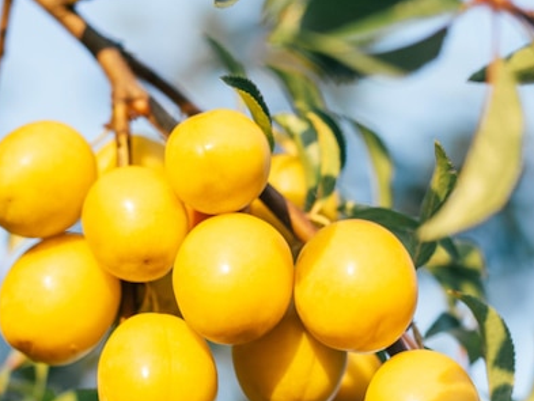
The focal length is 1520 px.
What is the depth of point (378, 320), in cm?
38.8
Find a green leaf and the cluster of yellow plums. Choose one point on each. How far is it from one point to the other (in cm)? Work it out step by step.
Green leaf: pixel (485, 163), depth ≈ 32.8 cm
Cluster of yellow plums: pixel (216, 292), depth ≈ 38.7 cm
Difference in the image plane ≈ 6.7 cm
Depth difference = 38.7 − 32.8 = 5.9 cm
Distance = √(difference in the image plane² + depth difference²) = √(6.7² + 5.9²) = 8.9 cm
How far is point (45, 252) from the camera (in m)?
0.424
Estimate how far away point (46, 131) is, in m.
0.427
